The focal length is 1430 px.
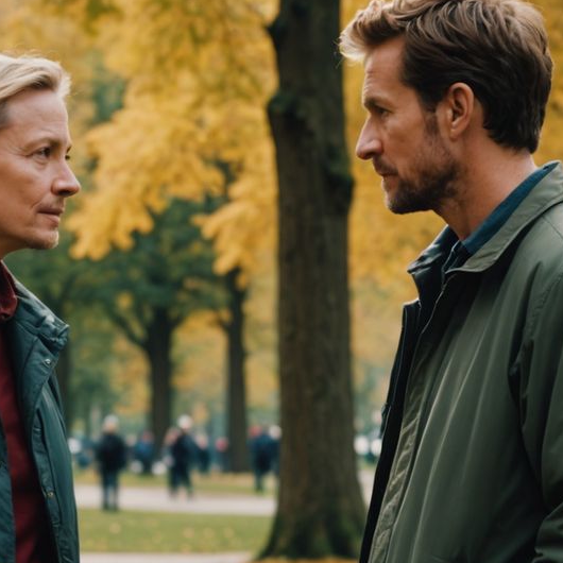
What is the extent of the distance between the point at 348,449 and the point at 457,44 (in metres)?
13.1

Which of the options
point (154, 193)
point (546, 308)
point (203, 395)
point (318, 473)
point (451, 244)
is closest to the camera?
point (546, 308)

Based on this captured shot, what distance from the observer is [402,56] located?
8.43 ft

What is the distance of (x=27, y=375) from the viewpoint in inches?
107

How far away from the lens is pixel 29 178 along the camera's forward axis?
8.84 feet

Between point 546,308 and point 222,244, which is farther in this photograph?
point 222,244

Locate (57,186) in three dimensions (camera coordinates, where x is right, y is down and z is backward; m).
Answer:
(-0.43, -0.18, -2.74)

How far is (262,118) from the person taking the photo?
20.9 meters

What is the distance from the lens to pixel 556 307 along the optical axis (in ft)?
7.62

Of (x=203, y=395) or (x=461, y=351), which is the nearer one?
(x=461, y=351)

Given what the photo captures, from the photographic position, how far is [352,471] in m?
15.3

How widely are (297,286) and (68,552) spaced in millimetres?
12599

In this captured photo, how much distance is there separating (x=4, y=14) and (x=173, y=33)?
22.3m

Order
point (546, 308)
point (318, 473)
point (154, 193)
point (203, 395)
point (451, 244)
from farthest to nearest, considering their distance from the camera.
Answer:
1. point (203, 395)
2. point (154, 193)
3. point (318, 473)
4. point (451, 244)
5. point (546, 308)

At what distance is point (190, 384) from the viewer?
64.8m

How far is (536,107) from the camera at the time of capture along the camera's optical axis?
258 centimetres

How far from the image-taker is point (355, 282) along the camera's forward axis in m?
37.1

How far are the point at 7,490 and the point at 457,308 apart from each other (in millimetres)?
868

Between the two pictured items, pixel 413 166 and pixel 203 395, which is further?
pixel 203 395

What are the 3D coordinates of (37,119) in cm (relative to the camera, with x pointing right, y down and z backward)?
(-46, -31, -270)

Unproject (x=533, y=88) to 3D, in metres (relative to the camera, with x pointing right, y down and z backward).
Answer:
(0.44, -0.34, -2.55)

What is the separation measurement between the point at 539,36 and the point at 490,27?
99mm

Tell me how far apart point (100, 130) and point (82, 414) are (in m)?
50.0
